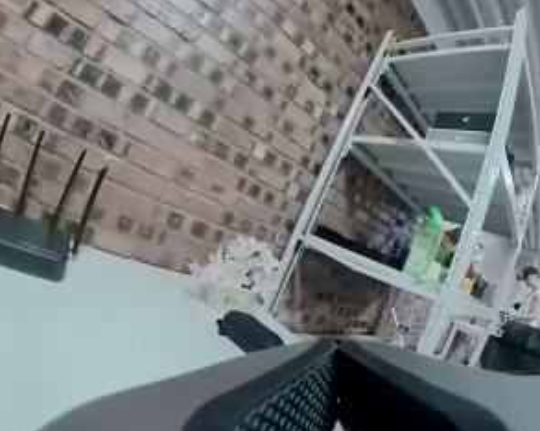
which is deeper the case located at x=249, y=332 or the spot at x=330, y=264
spot at x=330, y=264
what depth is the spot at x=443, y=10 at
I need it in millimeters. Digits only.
1323
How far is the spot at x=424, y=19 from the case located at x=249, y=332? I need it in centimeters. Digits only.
174.0
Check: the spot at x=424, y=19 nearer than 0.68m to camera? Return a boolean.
false
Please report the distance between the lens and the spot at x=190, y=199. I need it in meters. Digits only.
0.820
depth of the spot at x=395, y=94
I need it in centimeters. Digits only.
118.9
